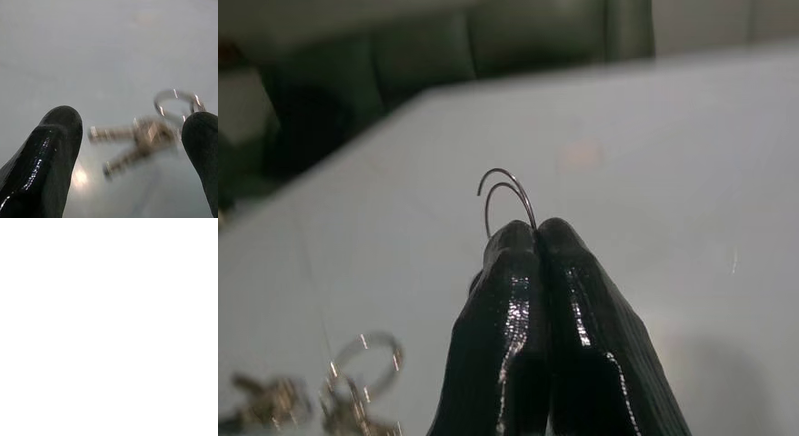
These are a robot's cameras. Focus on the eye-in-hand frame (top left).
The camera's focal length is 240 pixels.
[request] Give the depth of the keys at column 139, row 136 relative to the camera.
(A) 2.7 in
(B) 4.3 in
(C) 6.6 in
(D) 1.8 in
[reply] C
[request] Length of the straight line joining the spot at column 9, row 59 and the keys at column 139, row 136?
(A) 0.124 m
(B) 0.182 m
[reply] B
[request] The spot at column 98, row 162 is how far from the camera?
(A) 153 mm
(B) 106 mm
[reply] A
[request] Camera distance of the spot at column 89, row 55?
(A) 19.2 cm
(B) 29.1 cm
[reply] B
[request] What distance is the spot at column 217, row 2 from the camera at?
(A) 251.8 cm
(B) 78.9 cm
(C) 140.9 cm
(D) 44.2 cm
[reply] B
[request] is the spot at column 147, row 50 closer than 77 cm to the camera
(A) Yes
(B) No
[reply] A
